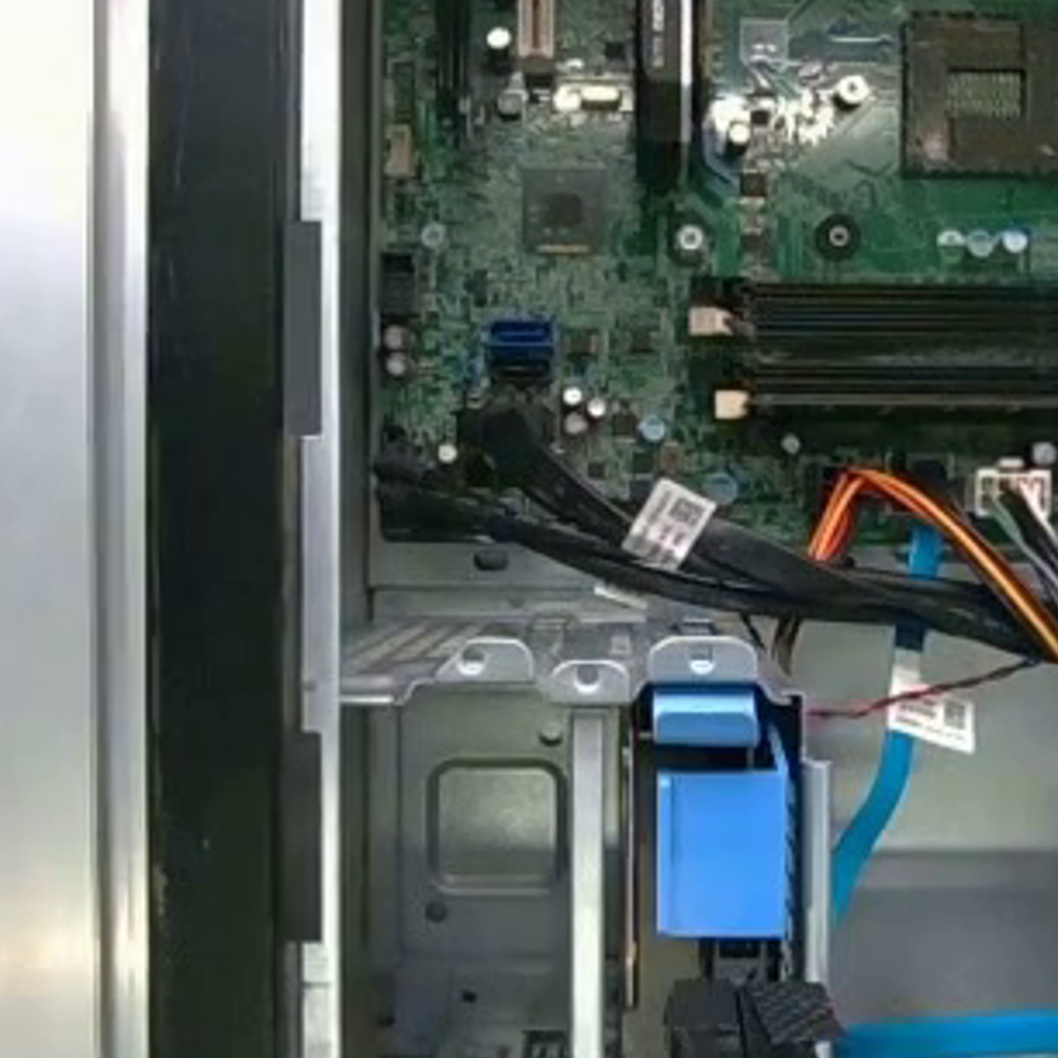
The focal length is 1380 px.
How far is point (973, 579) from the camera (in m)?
0.32
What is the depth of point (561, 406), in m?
0.35
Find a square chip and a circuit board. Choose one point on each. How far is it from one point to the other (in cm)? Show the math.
Square chip: at (987, 81), depth ≈ 35.8 cm
Circuit board: at (741, 195), depth ≈ 35.6 cm
Offset across the image ≈ 7.1 cm
Depth offset = 35.8 - 35.6 = 0.2 cm
Total distance = sqrt(offset across the image^2 + depth offset^2) = sqrt(7.1^2 + 0.2^2) = 7.1 cm
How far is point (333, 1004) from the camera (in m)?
0.21
